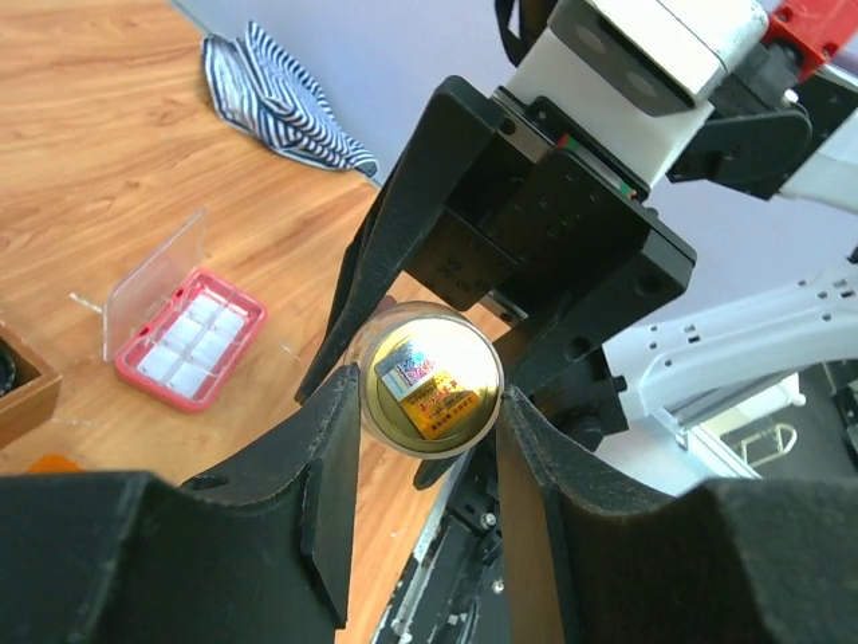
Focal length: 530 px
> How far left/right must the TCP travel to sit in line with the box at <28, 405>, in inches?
Left by 8.5 inches.
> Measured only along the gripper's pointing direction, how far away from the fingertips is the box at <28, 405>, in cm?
~5.6 centimetres.
